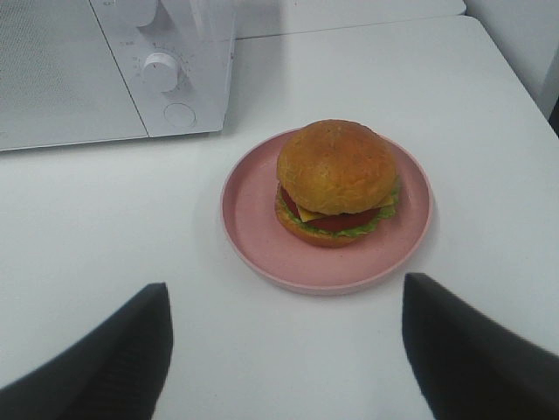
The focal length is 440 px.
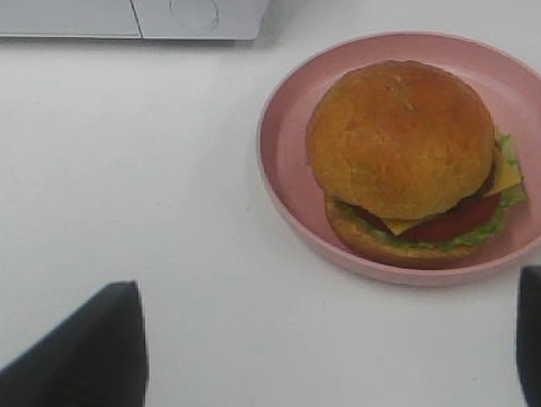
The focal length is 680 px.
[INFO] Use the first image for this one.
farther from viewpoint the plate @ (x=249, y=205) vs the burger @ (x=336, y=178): plate
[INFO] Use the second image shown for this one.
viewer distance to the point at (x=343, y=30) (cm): 55
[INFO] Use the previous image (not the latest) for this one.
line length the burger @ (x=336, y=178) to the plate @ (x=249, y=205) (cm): 13
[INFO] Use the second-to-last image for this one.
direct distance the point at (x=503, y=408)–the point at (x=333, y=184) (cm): 29
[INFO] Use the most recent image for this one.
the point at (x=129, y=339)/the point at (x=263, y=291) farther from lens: point at (x=263, y=291)
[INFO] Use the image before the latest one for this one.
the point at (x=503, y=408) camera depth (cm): 7
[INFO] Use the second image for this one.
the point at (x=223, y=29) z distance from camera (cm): 52
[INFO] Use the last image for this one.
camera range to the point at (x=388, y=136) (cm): 35
